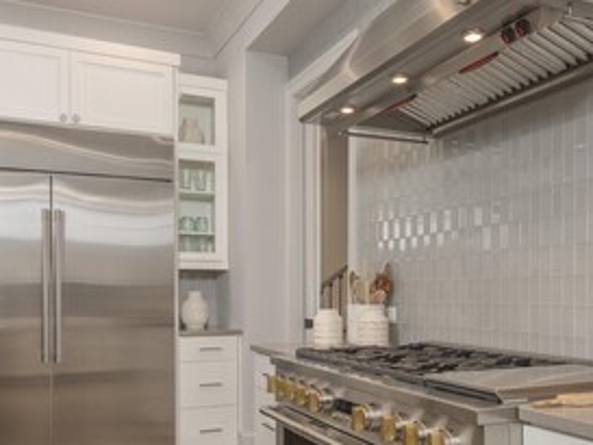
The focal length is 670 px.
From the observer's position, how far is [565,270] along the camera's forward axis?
210cm

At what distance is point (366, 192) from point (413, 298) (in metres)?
0.70

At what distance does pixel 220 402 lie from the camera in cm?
414

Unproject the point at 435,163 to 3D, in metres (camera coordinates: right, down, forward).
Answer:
(0.59, -0.24, 2.82)

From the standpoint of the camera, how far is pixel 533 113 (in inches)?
90.2

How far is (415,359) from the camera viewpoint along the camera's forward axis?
2.12 metres

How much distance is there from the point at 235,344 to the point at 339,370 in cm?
214

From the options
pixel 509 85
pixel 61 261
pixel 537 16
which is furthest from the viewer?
pixel 61 261

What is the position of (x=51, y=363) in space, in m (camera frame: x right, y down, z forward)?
(-1.36, 0.80, 3.73)

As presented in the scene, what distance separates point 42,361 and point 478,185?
2568 millimetres

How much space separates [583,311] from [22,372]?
2.95 m

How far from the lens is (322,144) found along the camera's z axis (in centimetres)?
421

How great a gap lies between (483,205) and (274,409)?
1100 mm

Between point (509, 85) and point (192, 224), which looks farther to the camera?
point (192, 224)

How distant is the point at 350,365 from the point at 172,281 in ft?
7.07

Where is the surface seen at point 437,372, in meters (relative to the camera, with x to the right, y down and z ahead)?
(0.38, 0.41, 1.76)

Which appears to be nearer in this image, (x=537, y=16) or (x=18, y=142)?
(x=537, y=16)

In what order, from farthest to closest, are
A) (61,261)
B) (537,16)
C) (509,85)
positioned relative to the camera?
(61,261)
(509,85)
(537,16)

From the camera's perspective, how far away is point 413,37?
182 cm

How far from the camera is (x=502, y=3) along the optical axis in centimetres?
155

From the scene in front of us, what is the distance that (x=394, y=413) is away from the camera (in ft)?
5.57

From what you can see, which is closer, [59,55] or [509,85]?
[509,85]

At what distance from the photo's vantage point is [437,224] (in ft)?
9.14
